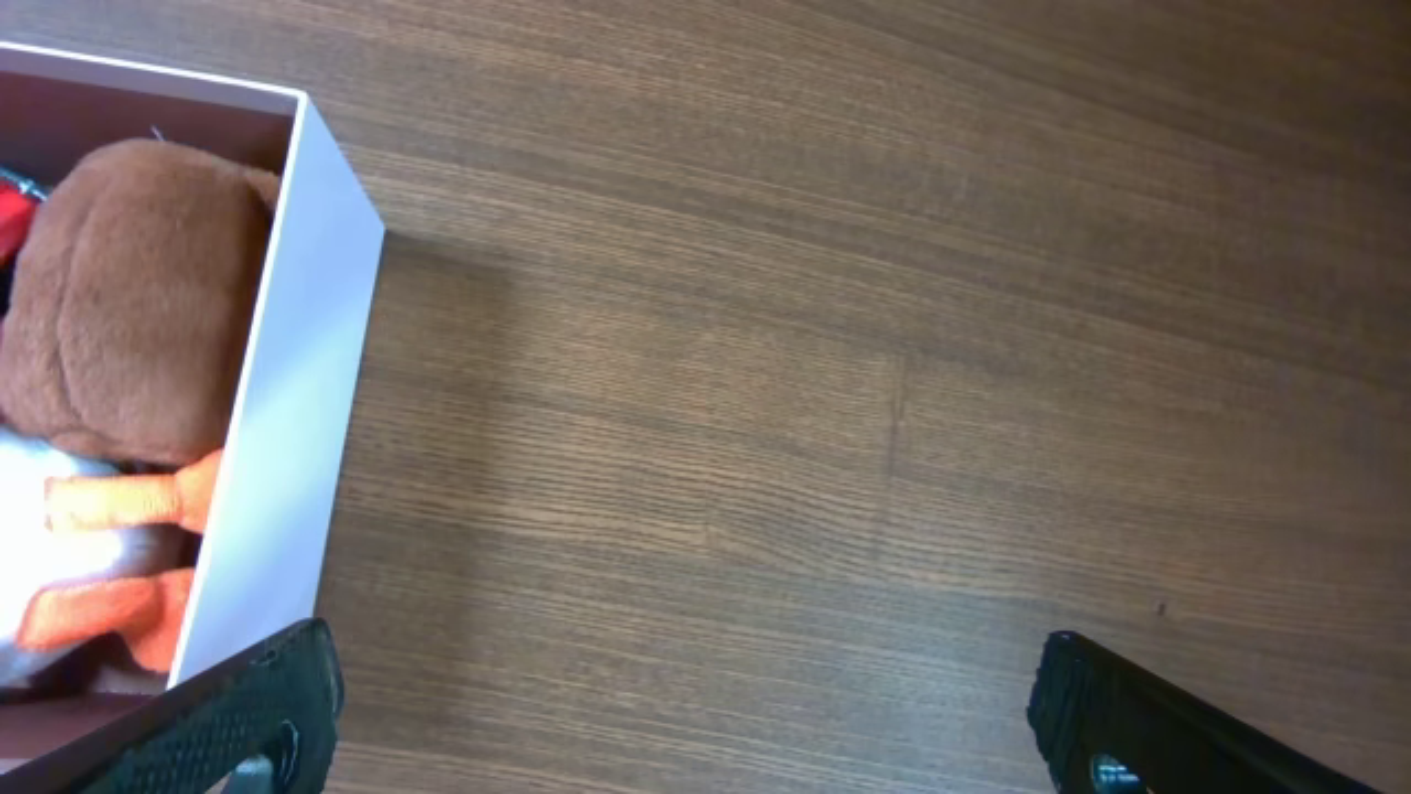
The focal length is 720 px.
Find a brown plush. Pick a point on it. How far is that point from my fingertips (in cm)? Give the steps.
Where the fingertips would meet: at (697, 657), depth ≈ 9.5 cm
Brown plush: at (139, 261), depth ≈ 20.2 cm
Forward = object depth - fingertip depth = 20.2 - 9.5 = 10.7 cm
Right of the fingertips ≈ -15.9 cm
Down from the fingertips ≈ -7.3 cm
Distance = sqrt(forward^2 + right^2 + down^2) = sqrt(10.7^2 + (-15.9)^2 + (-7.3)^2) = 20.5 cm
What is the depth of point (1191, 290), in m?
0.36
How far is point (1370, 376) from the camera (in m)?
0.37
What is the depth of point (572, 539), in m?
0.28
